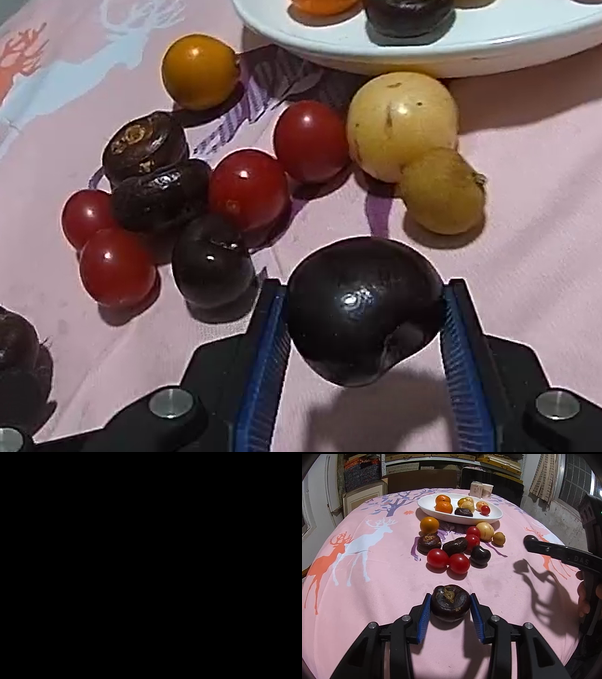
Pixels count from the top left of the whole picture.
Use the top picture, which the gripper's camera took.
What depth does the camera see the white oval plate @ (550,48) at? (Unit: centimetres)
20.4 cm
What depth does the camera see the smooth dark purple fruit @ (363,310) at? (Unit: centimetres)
10.8 cm
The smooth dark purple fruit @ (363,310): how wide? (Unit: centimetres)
3.3 cm
